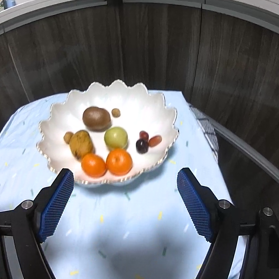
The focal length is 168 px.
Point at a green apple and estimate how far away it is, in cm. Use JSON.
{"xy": [116, 137], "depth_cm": 31.5}
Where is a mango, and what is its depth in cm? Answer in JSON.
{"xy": [81, 143], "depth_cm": 31.3}
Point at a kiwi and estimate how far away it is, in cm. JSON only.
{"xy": [96, 118], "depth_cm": 35.9}
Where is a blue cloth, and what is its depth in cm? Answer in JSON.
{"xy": [122, 223], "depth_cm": 23.7}
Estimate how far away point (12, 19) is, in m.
0.367
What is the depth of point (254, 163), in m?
0.368
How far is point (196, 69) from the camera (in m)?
0.428
